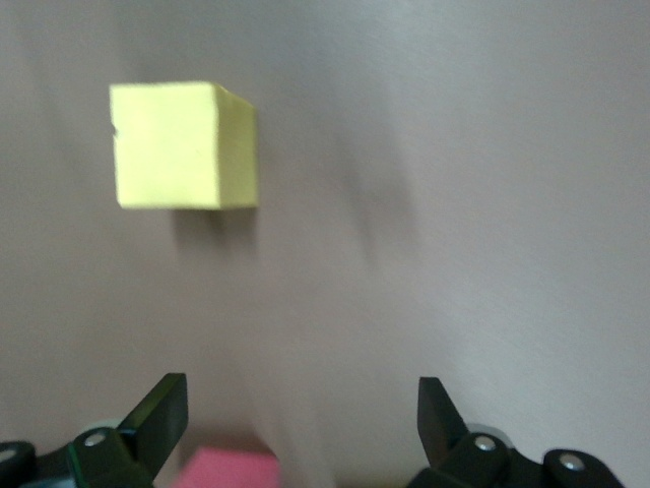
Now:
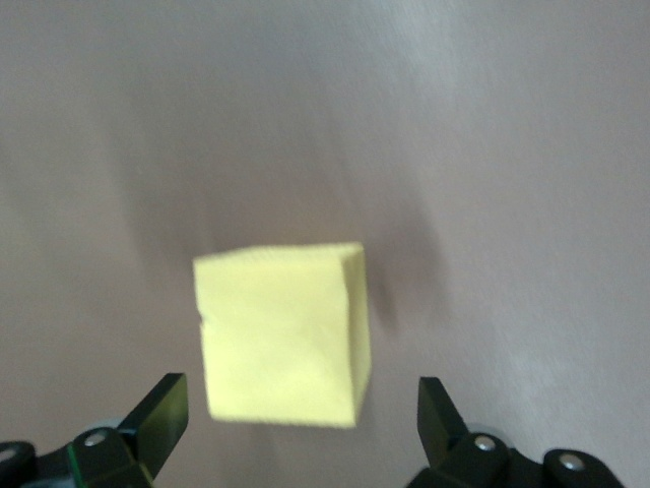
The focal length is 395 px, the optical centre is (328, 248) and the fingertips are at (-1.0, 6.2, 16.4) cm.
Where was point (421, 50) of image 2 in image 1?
out of view
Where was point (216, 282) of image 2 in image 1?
[126, 101]
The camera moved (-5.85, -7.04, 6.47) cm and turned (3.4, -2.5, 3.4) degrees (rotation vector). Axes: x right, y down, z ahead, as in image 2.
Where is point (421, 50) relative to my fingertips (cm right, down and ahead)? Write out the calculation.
In image 1: out of view, so can't triangulate
Estimated depth ≈ 18.2 cm
Right of the camera = (x - centre x) · depth / focal length = (421 - 328) · 18.2 / 395 = 4.3 cm
Down from the camera = (y - centre y) · depth / focal length = (50 - 248) · 18.2 / 395 = -9.1 cm
Offset = (right, down, depth) - fingertips = (4.3, -9.1, 18.2) - (-1.0, 6.2, 16.4) = (5.3, -15.3, 1.8) cm
Would closing now pinch that exact spot? no
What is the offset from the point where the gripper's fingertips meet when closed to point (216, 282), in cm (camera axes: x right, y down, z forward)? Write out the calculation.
In image 1: (126, 101)
Lens distortion: small
Without the rotation = (126, 101) rotated by (-3.4, 2.5, -3.4) degrees = (144, 141)
Shift in y = 141 - 282 = -141 px
Pixels from centre = 141 - 248 = -107 px
Depth = (focal length · move down - pixels from centre · move ahead) / shift = (395 · (-7.04) - (-107) · 6.47) / (-141) = (-2780.8 - (-692.29)) / (-141) = -2088.51 / (-141) = 14.8 cm
Right of the camera = (x - centre x) · depth / focal length = (216 - 328) · 14.8 / 395 = -4.2 cm
Down from the camera = (y - centre y) · depth / focal length = (282 - 248) · 14.8 / 395 = 1.3 cm
Offset = (right, down, depth) - fingertips = (-4.2, 1.3, 14.8) - (-1.0, 6.2, 16.4) = (-3.2, -4.9, -1.6) cm
Would closing now pinch that exact spot? no
